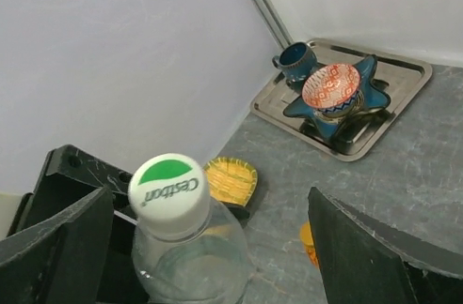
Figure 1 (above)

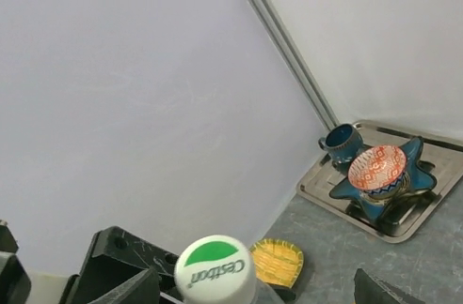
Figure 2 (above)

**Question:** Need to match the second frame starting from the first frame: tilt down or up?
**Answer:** up

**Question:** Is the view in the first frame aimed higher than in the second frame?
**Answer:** no

